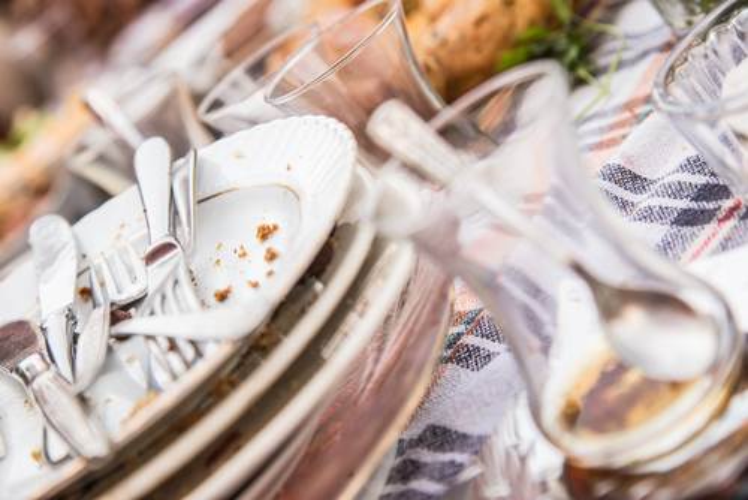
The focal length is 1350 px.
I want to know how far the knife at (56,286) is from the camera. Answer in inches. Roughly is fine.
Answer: 25 inches
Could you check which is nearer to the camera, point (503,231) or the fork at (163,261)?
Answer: point (503,231)
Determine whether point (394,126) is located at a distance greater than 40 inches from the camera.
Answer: no
